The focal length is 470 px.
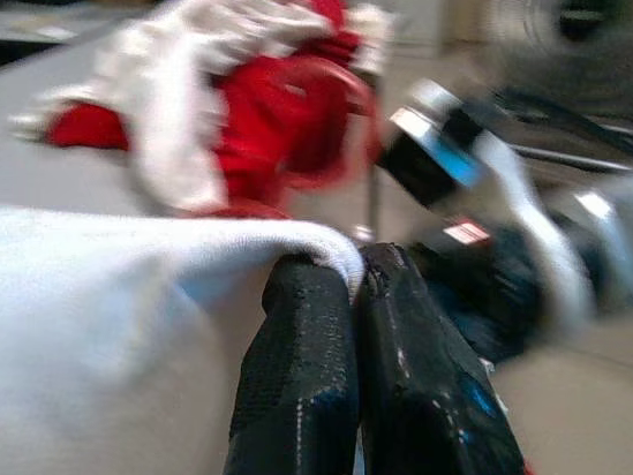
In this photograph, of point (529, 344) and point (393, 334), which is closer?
point (393, 334)

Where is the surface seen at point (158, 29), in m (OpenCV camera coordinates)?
(-0.196, -0.256, 0.568)

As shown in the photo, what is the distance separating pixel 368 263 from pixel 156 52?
0.548 m

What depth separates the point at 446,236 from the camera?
188 mm

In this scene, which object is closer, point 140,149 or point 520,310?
point 520,310

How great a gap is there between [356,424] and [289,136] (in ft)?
1.754

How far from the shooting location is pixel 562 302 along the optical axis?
0.598 feet

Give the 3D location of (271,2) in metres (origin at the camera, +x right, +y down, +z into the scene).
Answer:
(-0.070, -0.359, 0.710)

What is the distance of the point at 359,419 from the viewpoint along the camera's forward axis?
6.5 cm

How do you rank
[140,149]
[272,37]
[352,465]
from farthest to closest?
[272,37] → [140,149] → [352,465]

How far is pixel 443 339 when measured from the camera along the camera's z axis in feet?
0.218

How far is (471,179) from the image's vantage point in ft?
0.702

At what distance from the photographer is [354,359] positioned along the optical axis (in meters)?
0.066

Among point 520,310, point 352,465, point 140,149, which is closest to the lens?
point 352,465

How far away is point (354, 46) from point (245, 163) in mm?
367

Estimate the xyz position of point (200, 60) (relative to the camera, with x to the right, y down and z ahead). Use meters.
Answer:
(-0.145, -0.219, 0.574)

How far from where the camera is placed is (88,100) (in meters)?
0.542

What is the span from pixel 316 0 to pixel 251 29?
0.197 meters

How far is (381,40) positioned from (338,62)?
12.1 centimetres

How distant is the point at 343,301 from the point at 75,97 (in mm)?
594

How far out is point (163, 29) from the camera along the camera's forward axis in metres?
0.573

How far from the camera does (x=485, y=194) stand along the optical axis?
20.9 cm

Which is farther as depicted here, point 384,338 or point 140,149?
point 140,149
